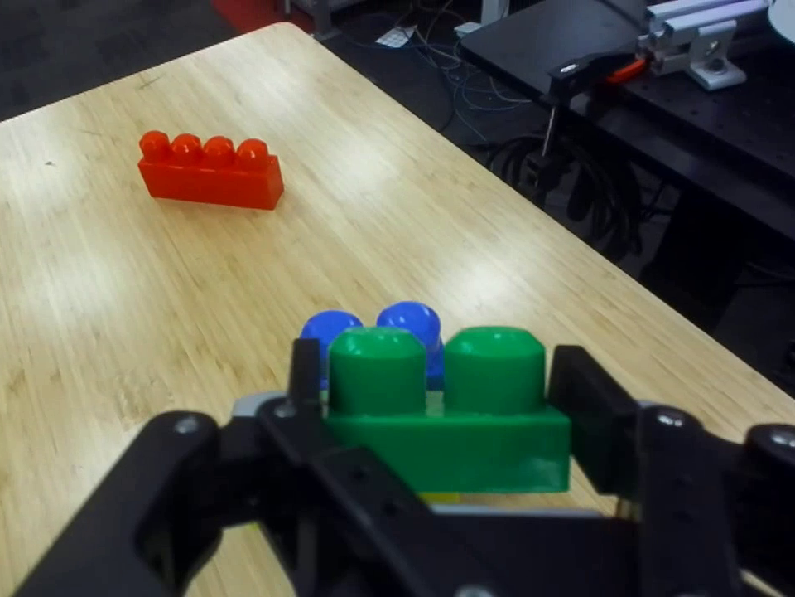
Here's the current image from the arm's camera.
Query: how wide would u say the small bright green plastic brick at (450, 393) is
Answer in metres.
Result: 0.025 metres
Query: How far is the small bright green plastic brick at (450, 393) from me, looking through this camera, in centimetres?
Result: 15.9 centimetres
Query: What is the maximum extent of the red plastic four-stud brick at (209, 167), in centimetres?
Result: 13.5 centimetres
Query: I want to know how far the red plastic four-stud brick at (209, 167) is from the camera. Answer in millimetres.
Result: 543 millimetres
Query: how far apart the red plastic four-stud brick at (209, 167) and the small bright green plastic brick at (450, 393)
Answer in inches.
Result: 17.1 inches
